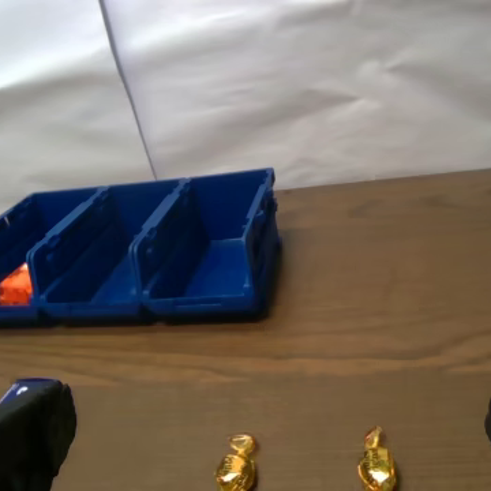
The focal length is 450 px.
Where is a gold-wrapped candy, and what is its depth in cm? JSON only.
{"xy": [377, 469], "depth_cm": 24.1}
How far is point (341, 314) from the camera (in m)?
0.380
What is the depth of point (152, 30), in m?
0.524
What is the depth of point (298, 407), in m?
0.302
